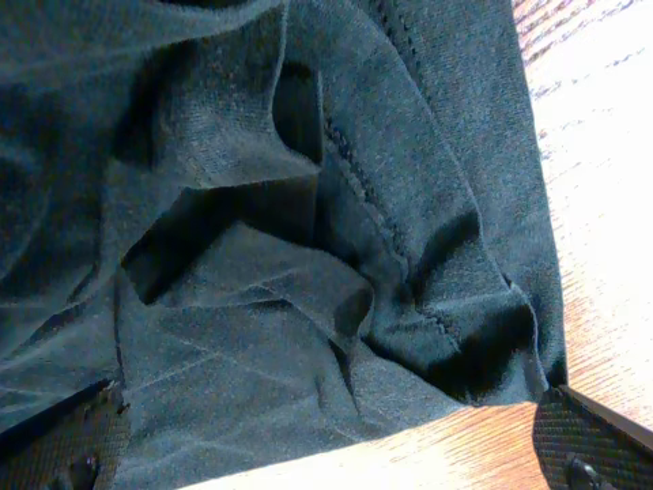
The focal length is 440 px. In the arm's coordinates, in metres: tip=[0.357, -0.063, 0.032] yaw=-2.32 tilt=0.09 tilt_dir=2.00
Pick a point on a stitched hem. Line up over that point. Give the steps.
Stitched hem: at (376, 232)
Where the gripper would land: (334, 320)
Error right in the image: about 0.010 m
Error up in the image: about 0.026 m
Image right, in the arm's axes = (cos(yaw), sin(yaw)) = (cos(-2.32), sin(-2.32)) = (-0.681, -0.732)
Image up, in the arm's axes = (-sin(yaw), cos(yaw)) = (0.732, -0.681)
Move = error right * image right + error up * image up = 0.010 * (-0.681, -0.732) + 0.026 * (0.732, -0.681) = (0.012, -0.025) m
New position = tip + move = (0.357, -0.063) + (0.012, -0.025) = (0.369, -0.088) m
Distance to move = sqrt(0.012^2 + (-0.025)^2) = 0.028 m
Lined up before the move (within 0.02 m)? 0.028 >= 0.02, so no
